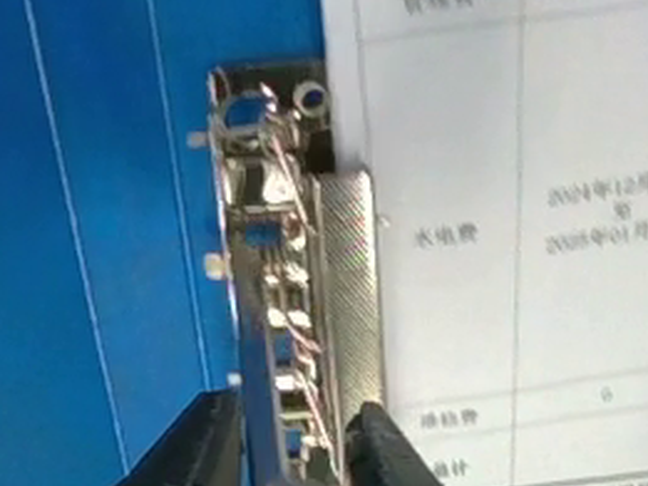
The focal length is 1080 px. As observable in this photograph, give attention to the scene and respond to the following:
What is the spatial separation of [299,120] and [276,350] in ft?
0.13

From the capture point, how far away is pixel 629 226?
193 millimetres

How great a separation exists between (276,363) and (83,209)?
43 millimetres

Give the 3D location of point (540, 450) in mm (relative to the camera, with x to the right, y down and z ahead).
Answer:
(43, 42, 218)

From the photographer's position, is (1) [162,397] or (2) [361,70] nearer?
(2) [361,70]

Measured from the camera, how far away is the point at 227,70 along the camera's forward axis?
17.2 centimetres

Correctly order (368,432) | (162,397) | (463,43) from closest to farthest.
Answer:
(368,432) < (463,43) < (162,397)

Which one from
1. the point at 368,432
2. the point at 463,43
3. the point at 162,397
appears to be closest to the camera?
the point at 368,432

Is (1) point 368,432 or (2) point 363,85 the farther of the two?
(2) point 363,85

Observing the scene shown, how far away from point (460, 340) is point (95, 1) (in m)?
0.09

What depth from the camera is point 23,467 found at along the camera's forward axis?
21.2 cm

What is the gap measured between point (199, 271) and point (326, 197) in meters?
0.03

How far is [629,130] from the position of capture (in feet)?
0.60

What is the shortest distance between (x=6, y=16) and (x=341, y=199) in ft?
0.20

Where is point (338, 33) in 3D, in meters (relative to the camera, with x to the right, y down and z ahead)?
(0.002, -0.033, 0.170)

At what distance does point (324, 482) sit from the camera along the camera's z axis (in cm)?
18.3

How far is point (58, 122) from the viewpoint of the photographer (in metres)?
0.18

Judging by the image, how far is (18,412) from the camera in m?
0.20

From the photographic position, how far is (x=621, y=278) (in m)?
0.20

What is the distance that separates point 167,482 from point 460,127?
0.303ft

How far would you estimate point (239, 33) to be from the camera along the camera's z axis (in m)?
0.17

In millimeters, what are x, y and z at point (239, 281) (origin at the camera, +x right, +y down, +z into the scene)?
(-14, 6, 177)
